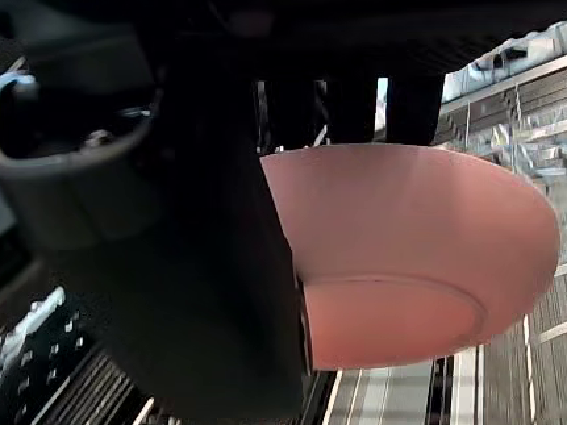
The image puts point 62,241 at a depth of 2.1 inches.
Point 250,419 lies at roughly 3.1 inches from the camera.
Point 375,201 and point 134,311 sit about 2.2 inches from each other.
Between point 426,265 and point 134,311, the greater distance from the camera belongs to point 426,265.
The camera is separated from point 50,8 by 1.9 inches.
The real-world distance between point 62,241 and point 250,419 is approximately 1.9 inches.
Point 50,8 and point 426,265 sit about 3.4 inches from each other.
From the lens, point 80,245 is about 2.1 inches away.
